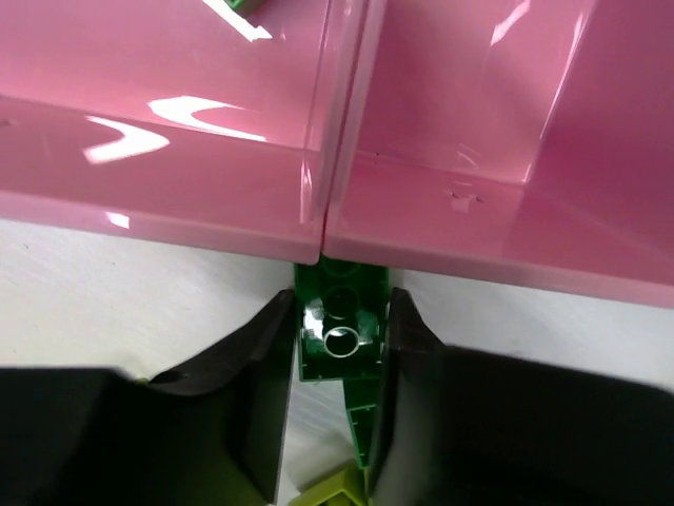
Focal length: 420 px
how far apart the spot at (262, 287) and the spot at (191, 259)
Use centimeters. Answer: 2.7 centimetres
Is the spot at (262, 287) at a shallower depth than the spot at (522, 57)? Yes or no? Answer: No
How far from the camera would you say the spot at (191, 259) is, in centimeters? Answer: 14.4 centimetres
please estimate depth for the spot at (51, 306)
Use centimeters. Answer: 14.7 centimetres
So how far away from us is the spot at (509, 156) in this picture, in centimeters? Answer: 13.5 centimetres
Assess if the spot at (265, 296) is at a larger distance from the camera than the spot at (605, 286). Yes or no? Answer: Yes
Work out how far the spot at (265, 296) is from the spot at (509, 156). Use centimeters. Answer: 9.6 centimetres
